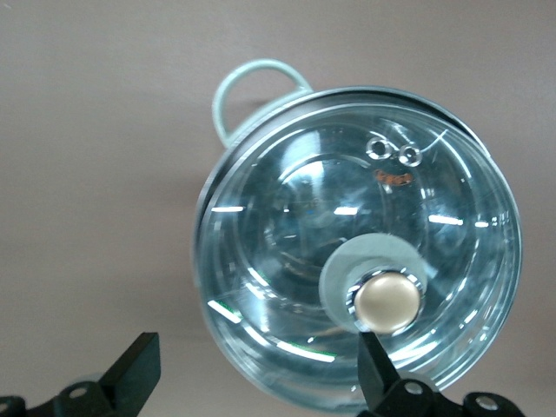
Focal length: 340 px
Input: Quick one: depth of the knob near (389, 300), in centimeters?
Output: 19.1 cm.
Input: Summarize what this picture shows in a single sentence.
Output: A pot with a clear glass lid and a pale round knob sits on a plain greyish-beige surface, with black gripper fingers reaching in from the bottom edge.
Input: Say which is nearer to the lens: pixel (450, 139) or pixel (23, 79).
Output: Pixel (450, 139).
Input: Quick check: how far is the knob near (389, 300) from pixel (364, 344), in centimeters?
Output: 6.1 cm.
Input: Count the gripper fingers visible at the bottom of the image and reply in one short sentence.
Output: There are two gripper fingers visible.
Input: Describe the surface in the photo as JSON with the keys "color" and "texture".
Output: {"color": "greyish beige", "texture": "smooth and plain"}
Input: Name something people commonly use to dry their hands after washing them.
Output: A towel
